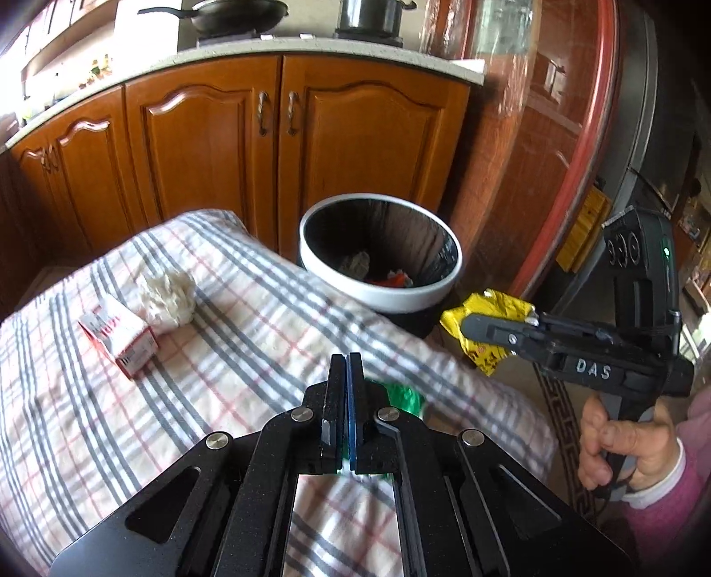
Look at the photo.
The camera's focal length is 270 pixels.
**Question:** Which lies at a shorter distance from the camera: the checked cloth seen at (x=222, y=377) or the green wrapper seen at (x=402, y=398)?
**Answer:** green wrapper

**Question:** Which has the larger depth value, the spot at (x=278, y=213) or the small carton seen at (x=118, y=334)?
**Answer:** spot at (x=278, y=213)

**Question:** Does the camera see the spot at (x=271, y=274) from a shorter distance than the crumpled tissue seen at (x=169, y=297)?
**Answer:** no

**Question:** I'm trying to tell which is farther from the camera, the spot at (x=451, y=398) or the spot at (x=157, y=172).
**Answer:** spot at (x=157, y=172)

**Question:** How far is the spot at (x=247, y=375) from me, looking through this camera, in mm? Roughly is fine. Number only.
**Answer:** 202

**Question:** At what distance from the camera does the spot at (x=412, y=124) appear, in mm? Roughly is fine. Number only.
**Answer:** 559

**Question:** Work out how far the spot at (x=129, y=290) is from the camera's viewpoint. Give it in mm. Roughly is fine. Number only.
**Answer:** 243

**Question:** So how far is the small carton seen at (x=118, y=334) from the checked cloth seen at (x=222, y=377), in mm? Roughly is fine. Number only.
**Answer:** 102

